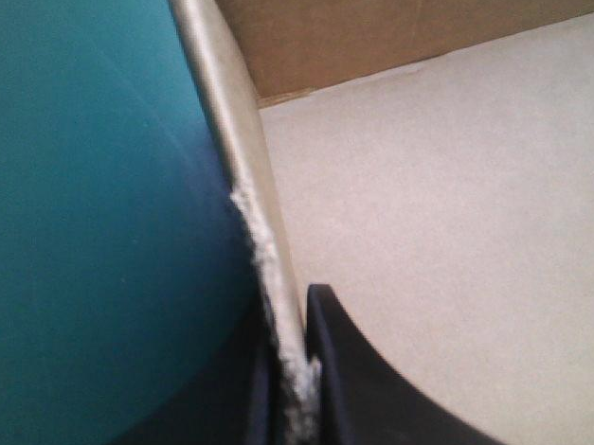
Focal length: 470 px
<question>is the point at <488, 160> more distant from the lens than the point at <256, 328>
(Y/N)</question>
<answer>Y</answer>
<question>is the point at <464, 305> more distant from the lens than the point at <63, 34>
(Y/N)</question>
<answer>Y</answer>
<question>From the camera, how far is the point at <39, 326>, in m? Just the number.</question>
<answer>0.158</answer>
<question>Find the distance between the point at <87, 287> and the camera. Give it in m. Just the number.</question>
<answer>0.162</answer>
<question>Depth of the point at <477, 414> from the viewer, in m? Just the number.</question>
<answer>0.176</answer>
